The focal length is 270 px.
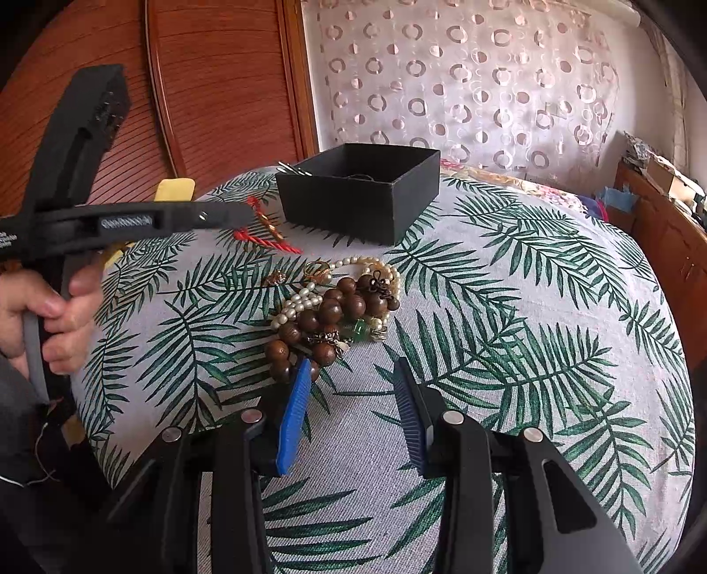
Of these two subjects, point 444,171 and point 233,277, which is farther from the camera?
point 444,171

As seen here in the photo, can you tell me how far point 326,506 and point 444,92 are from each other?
84.89 inches

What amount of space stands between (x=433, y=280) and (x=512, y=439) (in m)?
0.13

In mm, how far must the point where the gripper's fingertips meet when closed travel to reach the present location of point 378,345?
31

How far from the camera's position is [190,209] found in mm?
117

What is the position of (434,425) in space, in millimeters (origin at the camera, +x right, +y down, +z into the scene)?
(25, 39, 75)

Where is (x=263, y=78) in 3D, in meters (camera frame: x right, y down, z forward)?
(-0.400, -0.984, 0.872)

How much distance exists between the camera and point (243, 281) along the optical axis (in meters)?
0.21

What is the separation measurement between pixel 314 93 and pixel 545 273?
2438 millimetres

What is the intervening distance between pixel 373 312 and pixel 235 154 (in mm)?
1105

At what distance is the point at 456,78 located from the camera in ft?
4.35

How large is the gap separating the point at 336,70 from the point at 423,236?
2253mm

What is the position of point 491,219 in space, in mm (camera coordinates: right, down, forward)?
(145, -82, 249)

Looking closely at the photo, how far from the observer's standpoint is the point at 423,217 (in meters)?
0.26

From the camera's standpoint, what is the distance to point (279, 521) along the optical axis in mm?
87

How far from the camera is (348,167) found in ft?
1.05

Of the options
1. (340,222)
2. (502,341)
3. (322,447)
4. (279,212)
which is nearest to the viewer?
(322,447)

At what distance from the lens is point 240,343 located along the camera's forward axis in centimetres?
16.6

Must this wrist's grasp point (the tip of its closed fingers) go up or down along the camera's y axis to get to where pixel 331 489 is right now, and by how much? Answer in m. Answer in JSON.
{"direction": "down", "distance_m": 0.049}

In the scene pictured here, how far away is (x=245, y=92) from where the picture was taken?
32.87 inches

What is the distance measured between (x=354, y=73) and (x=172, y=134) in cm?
164.7

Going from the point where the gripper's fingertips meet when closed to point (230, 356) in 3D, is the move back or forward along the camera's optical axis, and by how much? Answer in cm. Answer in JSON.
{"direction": "forward", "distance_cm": 2.9}

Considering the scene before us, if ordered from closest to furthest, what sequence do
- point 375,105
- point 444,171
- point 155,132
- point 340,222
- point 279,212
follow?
point 340,222
point 279,212
point 155,132
point 444,171
point 375,105

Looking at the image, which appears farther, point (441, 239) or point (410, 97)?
point (410, 97)

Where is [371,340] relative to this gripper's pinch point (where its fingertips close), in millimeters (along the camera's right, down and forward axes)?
(10, -12, 29)

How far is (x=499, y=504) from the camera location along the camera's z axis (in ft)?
0.27

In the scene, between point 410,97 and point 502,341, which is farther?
point 410,97
